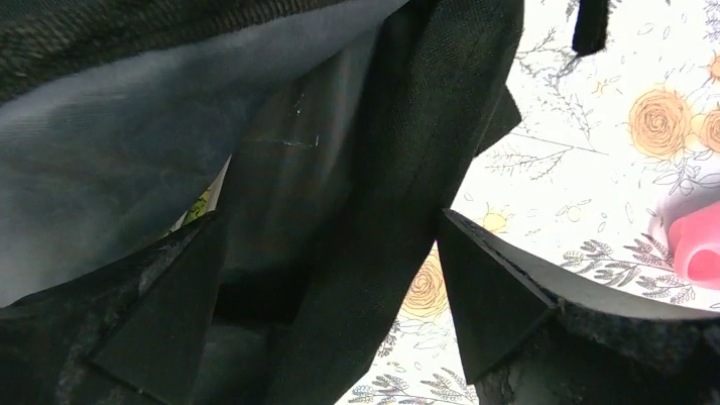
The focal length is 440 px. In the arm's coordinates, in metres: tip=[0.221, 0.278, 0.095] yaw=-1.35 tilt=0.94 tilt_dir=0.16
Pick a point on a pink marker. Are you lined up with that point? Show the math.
Pink marker: at (713, 248)
Going straight down, the gripper lands at: (328, 219)
Error right in the picture: about 0.203 m
Error up in the picture: about -0.020 m
Picture right, in the arm's axes = (cos(yaw), sin(yaw)) = (cos(-1.35), sin(-1.35)) = (0.219, -0.976)
Picture up, in the arm's axes = (-sin(yaw), cos(yaw)) = (0.976, 0.219)
Move = error right * picture right + error up * picture up = 0.203 * (0.219, -0.976) + (-0.020) * (0.976, 0.219) = (0.025, -0.203) m
Target = tip + move = (0.221, 0.278) + (0.025, -0.203) = (0.246, 0.075) m
Distance to move = sqrt(0.025^2 + (-0.203)^2) = 0.205 m
Lined up (within 0.02 m)? 0.205 >= 0.02, so no
